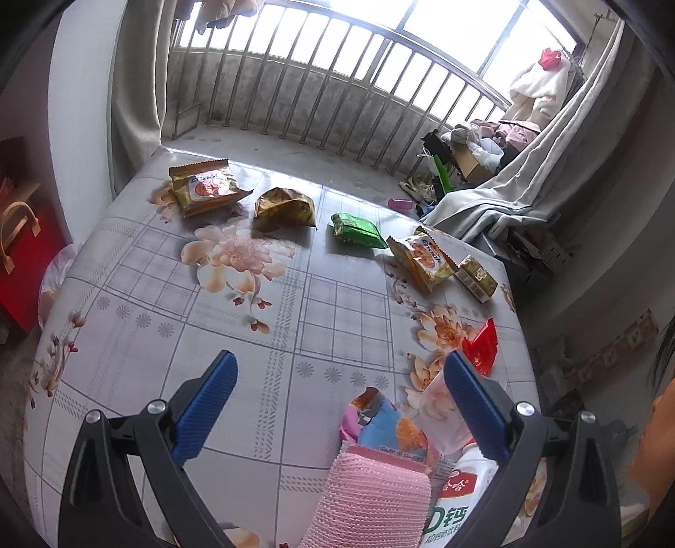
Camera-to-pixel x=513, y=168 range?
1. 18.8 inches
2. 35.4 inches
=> 2
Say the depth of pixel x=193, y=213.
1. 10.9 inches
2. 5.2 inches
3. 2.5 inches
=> 1
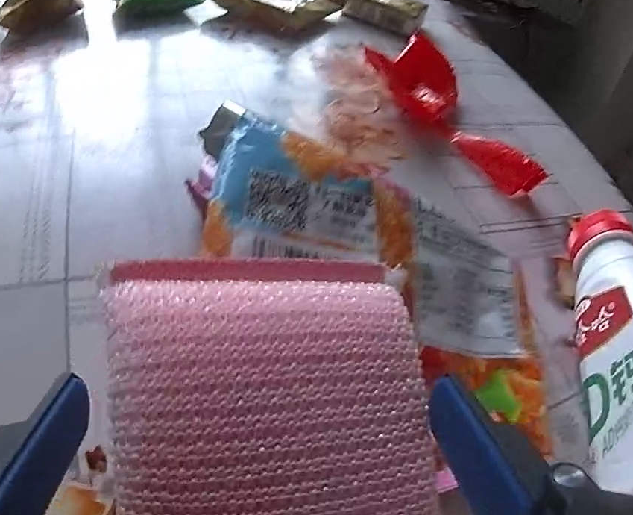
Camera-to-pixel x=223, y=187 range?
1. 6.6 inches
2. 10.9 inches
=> 1
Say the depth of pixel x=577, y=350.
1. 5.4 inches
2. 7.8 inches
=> 2
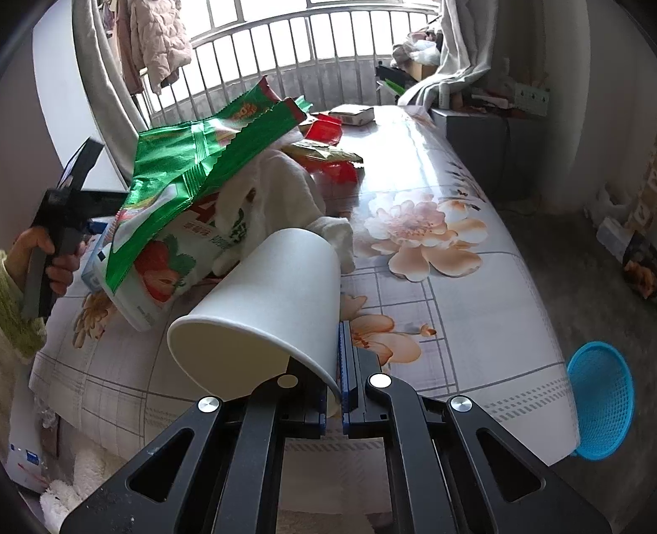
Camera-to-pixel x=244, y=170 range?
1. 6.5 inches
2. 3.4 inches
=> 1
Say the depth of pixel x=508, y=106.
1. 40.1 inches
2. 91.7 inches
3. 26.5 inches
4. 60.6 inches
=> 3
